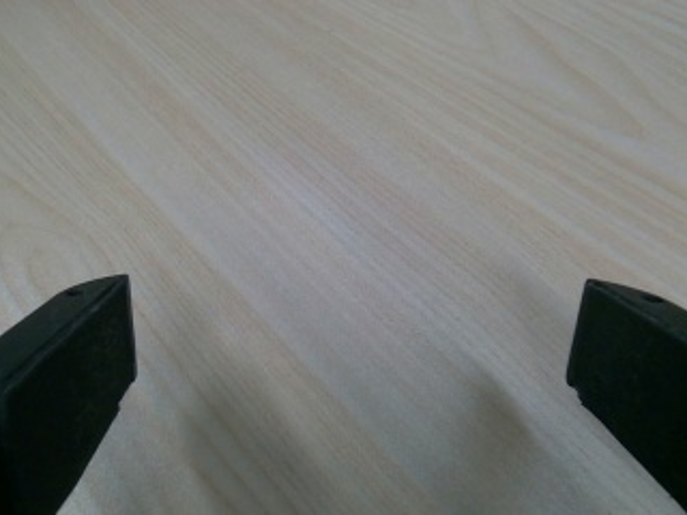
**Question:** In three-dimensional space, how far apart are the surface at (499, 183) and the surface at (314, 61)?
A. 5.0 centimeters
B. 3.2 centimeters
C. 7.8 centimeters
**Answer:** C. 7.8 centimeters

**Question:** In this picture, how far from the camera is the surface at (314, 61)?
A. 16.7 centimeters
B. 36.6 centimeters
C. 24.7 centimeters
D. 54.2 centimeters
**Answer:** A. 16.7 centimeters

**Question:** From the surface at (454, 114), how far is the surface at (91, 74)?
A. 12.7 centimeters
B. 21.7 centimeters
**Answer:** A. 12.7 centimeters

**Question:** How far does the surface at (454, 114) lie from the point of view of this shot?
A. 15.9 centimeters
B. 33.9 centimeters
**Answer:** A. 15.9 centimeters

